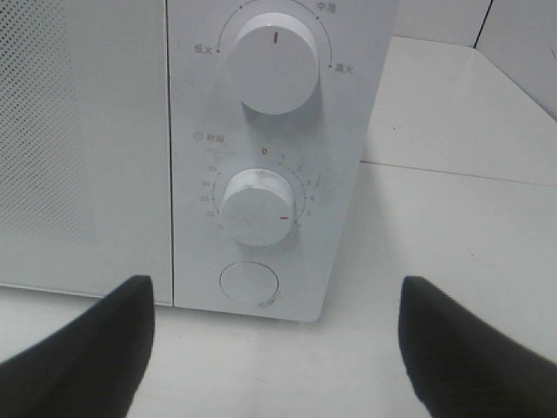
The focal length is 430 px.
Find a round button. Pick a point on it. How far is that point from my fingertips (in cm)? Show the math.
Where the fingertips would meet: at (279, 305), depth ≈ 12.0 cm
Round button: at (249, 283), depth ≈ 26.2 cm
Forward = object depth - fingertip depth = 26.2 - 12.0 = 14.2 cm
Right of the fingertips ≈ -1.8 cm
Down from the fingertips ≈ 2.4 cm
Distance = √(forward² + right² + down²) = √(14.2² + (-1.8)² + 2.4²) = 14.5 cm
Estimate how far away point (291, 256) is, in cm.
24.9
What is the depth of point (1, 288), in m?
0.291
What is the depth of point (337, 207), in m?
0.229
